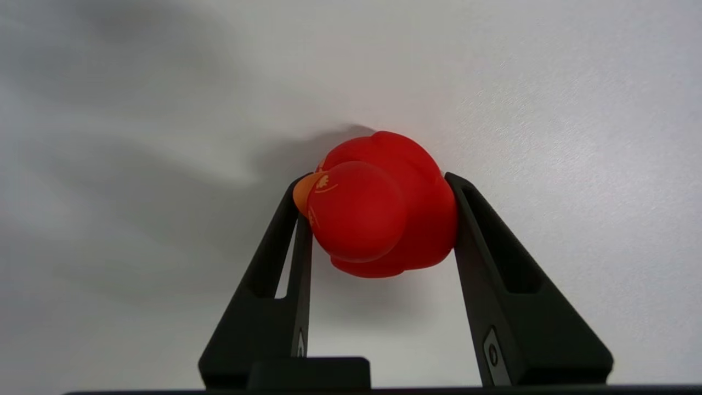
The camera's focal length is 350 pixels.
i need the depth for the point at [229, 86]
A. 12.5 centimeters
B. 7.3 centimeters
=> A.
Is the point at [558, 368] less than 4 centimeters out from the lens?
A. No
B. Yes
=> A.
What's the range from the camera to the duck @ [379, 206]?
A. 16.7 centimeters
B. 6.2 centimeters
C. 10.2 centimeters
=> C.
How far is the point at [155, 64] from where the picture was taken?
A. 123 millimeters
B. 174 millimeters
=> A.
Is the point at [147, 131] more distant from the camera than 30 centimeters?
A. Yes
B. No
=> B.
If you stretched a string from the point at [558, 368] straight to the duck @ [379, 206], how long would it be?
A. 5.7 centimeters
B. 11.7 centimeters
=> A.
